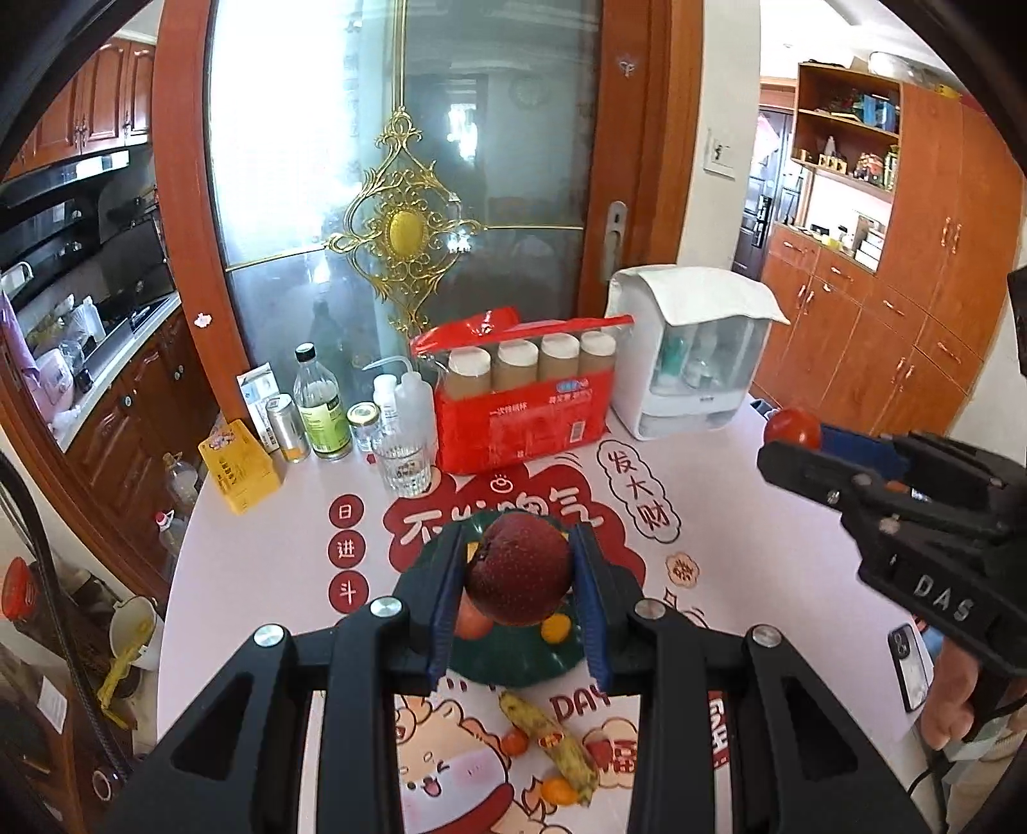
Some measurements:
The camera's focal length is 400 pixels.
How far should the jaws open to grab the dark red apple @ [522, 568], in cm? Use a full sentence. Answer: For the dark red apple @ [522, 568], the width is 2.8cm.
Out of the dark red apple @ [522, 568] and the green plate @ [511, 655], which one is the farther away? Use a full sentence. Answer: Measured from the camera, the farther of the dark red apple @ [522, 568] and the green plate @ [511, 655] is the green plate.
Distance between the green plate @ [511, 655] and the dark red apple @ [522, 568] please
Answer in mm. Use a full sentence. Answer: The straight-line distance between the green plate @ [511, 655] and the dark red apple @ [522, 568] is 359mm.
